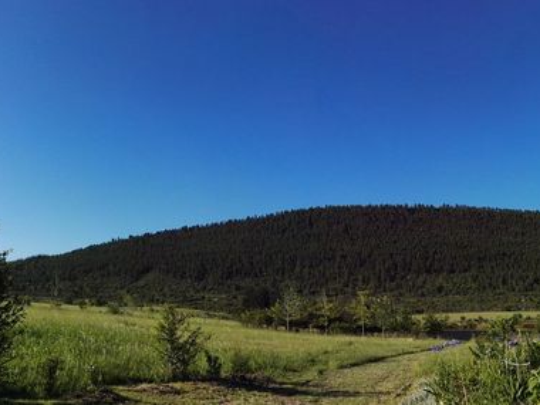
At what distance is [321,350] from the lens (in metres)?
34.1

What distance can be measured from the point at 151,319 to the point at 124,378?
103 ft

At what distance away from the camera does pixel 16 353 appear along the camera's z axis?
64.2 feet

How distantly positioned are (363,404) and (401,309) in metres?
55.6

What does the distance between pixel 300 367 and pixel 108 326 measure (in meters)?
12.6

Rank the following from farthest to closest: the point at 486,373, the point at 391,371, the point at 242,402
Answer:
1. the point at 391,371
2. the point at 242,402
3. the point at 486,373

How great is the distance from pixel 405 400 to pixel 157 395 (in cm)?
694

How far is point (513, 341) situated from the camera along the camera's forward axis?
1153cm

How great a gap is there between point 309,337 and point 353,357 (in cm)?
2037

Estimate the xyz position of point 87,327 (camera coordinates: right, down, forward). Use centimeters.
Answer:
(-874, 603, 3057)

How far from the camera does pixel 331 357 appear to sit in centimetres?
3075

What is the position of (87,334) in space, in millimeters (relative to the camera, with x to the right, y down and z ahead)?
(-7903, 5762, 27634)

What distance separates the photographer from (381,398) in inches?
678

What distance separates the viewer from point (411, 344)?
4595cm

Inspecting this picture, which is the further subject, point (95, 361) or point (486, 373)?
point (95, 361)

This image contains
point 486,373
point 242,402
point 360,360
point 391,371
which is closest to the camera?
point 486,373

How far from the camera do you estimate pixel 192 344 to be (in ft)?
69.4

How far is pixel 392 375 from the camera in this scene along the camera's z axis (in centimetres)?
2346

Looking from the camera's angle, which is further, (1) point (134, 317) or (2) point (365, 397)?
(1) point (134, 317)

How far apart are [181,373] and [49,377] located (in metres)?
5.49

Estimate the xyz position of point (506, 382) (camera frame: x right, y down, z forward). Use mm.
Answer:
(3142, 2403, 7922)

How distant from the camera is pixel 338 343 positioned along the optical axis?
42269 millimetres
